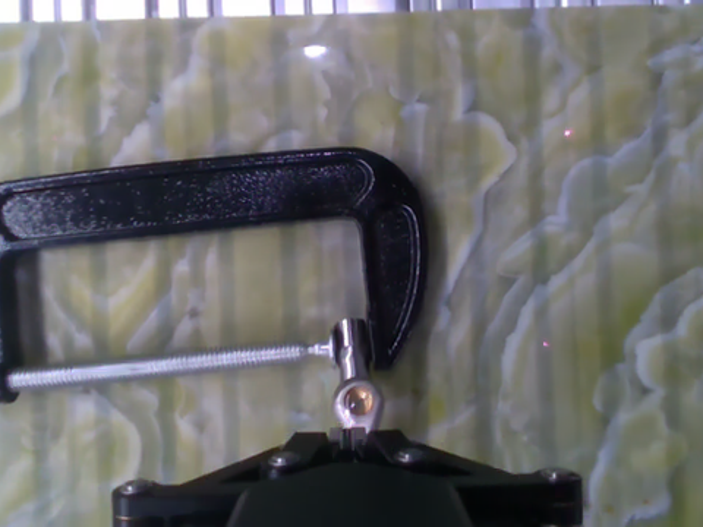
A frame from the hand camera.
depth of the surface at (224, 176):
40.3 cm.
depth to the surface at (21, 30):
41.8 cm.
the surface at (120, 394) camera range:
41.8 cm.
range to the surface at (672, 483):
41.6 cm.
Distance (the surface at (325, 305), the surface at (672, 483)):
24.5 cm.
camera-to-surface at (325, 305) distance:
41.8 cm.
